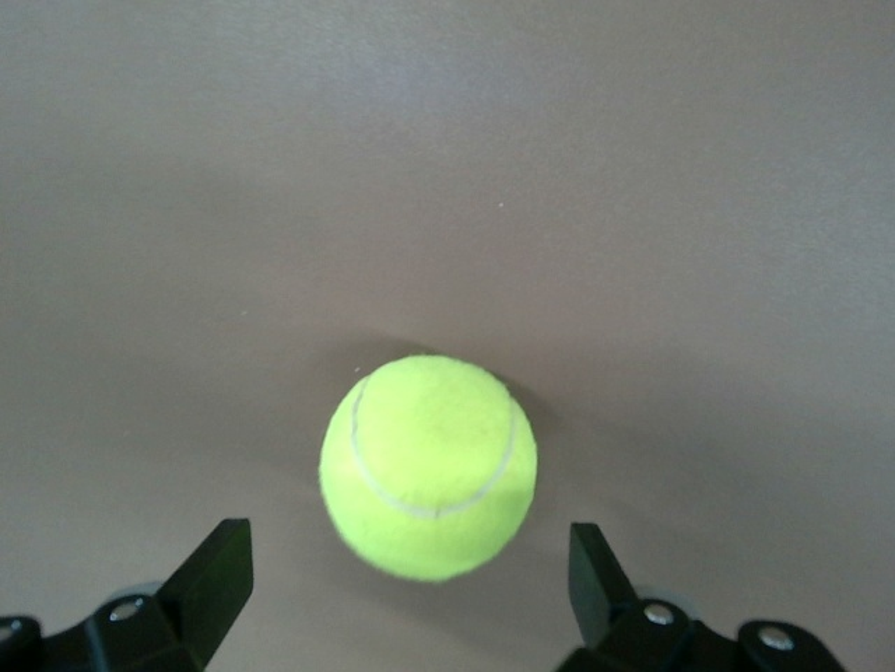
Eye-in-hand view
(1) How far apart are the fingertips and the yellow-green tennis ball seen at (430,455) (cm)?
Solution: My estimate: 3.1 cm.
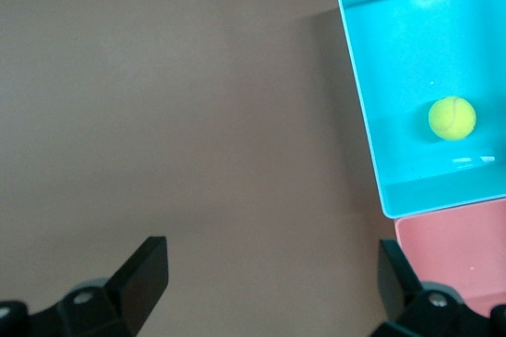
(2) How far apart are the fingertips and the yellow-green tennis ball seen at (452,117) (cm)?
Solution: My estimate: 42.6 cm.
